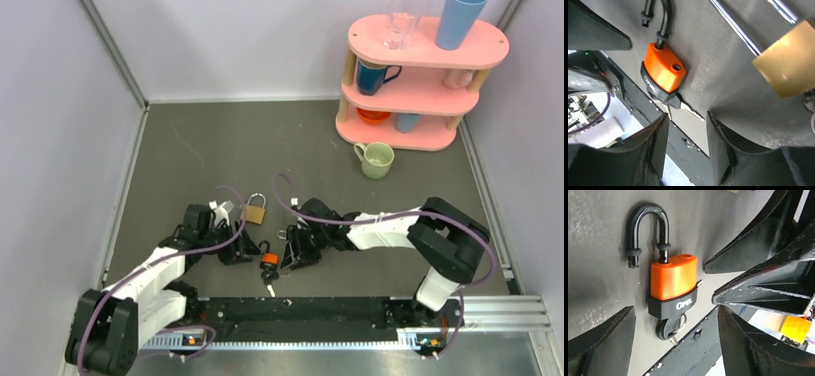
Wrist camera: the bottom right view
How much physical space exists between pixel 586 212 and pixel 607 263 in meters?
0.033

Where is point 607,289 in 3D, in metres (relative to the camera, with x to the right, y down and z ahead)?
(-0.054, 0.005, 0.144)

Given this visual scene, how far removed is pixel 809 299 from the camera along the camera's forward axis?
0.190 m

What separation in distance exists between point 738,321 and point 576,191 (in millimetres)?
101

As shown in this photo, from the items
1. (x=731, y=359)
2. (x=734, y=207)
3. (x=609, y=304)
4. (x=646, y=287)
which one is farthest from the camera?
(x=734, y=207)

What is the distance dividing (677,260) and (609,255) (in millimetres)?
55

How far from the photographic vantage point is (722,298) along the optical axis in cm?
20.4

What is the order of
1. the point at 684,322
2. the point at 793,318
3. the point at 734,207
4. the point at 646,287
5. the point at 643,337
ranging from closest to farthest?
the point at 646,287, the point at 643,337, the point at 684,322, the point at 734,207, the point at 793,318

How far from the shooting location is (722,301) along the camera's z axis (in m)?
0.207

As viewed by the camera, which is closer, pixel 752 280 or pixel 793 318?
pixel 752 280

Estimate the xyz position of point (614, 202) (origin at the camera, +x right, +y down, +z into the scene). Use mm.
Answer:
(-44, -45, 125)

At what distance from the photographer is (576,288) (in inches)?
4.90

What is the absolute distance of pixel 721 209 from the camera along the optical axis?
22.5 cm

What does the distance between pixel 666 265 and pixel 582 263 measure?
0.192 feet

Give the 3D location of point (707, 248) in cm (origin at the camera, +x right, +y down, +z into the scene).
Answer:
(1.6, -3.5, 23.0)

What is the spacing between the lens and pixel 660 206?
0.478 feet

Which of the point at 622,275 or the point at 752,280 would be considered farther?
the point at 752,280

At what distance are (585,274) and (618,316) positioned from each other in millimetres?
32

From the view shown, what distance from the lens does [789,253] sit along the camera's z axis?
0.553 feet

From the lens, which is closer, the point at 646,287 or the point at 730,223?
the point at 646,287

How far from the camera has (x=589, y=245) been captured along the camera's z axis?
0.121 metres

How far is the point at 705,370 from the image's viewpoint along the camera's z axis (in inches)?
13.56

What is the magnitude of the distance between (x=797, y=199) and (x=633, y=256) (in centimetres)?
14.6
